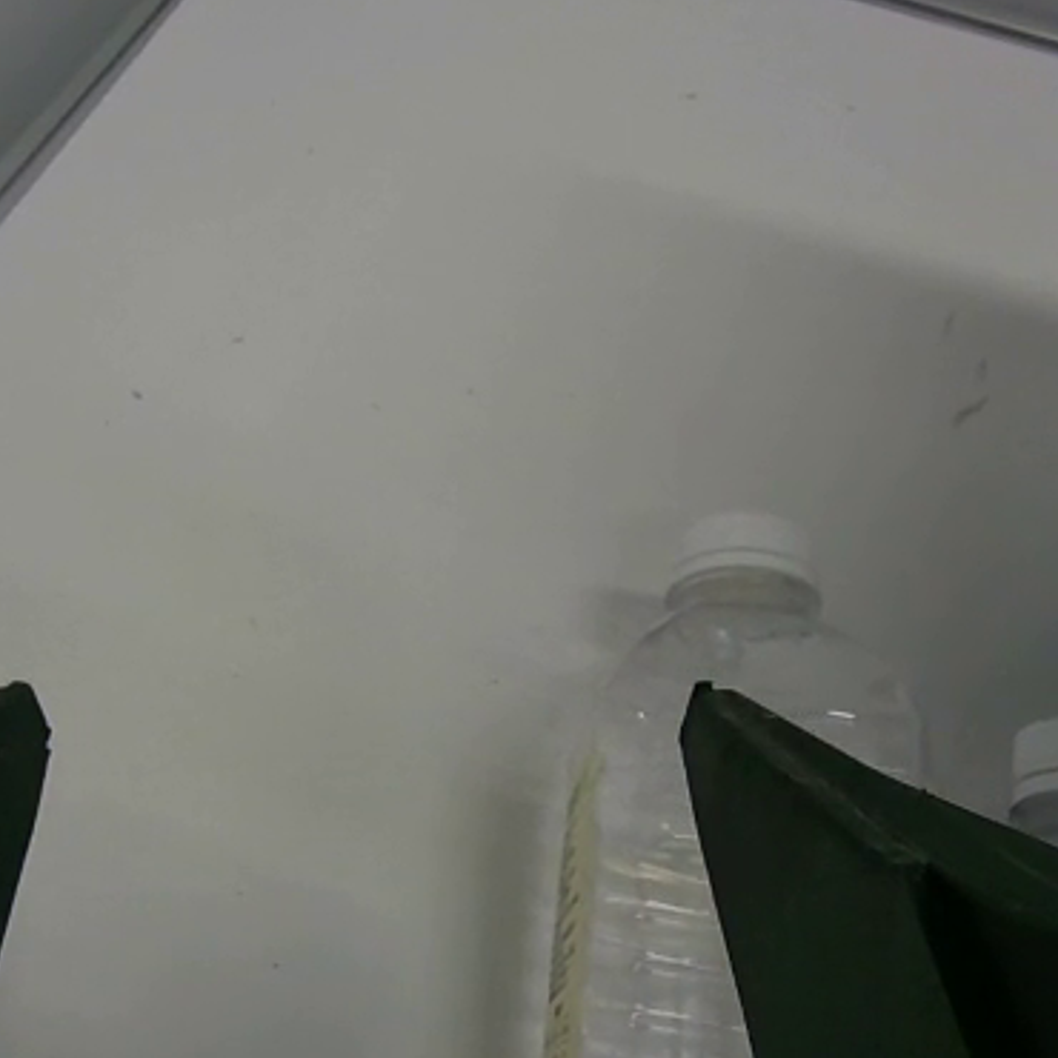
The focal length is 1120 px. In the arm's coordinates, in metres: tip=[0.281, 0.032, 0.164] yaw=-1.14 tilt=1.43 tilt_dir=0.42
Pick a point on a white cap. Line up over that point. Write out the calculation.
White cap: pixel (727, 541)
Going straight down, the gripper lands at: (342, 975)
Offset right in the image ≈ 0.095 m
Offset up in the image ≈ 0.094 m
Image right, in the arm's axes = (cos(yaw), sin(yaw)) = (cos(-1.14), sin(-1.14)) = (0.418, -0.909)
Image up, in the arm's axes = (-sin(yaw), cos(yaw)) = (0.909, 0.418)
Move = offset right × image right + offset up × image up = 0.095 × (0.418, -0.909) + 0.094 × (0.909, 0.418) = (0.125, -0.047) m
New position = tip + move = (0.281, 0.032) + (0.125, -0.047) = (0.406, -0.015) m
Length of the move = √(0.125² + (-0.047)²) = 0.134 m
Lined up already (within 0.02 m)? 0.134 ≥ 0.02, so no
